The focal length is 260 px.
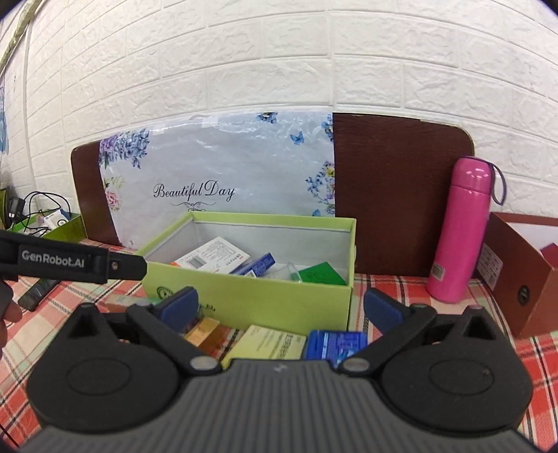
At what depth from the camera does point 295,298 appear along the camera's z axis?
25.2cm

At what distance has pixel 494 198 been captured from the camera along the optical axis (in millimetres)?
250

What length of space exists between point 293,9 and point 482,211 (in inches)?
15.32

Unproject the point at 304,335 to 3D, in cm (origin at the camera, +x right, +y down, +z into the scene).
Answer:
(2.7, 12.4, 27.9)

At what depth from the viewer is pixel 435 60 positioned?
26.7 centimetres

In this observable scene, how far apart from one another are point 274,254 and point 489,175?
1.131 ft

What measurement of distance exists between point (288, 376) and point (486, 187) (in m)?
0.336

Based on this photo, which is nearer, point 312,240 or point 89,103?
point 312,240

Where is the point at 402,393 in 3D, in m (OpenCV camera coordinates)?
(0.026, 0.036, 0.043)

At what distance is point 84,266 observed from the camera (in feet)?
0.339

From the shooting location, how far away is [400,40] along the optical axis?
0.270 metres

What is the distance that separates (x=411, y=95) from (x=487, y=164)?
14.4 centimetres

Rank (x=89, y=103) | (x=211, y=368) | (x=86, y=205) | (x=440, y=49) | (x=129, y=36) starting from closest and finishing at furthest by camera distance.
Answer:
(x=211, y=368), (x=440, y=49), (x=129, y=36), (x=89, y=103), (x=86, y=205)

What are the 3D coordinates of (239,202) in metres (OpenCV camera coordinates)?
(-0.065, -0.039, 0.410)

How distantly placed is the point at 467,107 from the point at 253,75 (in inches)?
13.01

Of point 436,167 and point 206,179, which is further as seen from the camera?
point 206,179

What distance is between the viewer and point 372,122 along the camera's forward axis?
0.316m

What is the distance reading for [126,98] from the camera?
41.1cm

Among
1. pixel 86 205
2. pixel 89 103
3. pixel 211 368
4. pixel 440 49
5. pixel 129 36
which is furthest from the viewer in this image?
pixel 86 205

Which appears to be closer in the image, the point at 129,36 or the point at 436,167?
the point at 436,167

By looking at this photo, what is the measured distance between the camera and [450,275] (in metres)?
0.291

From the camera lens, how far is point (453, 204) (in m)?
0.286

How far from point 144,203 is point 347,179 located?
0.383m
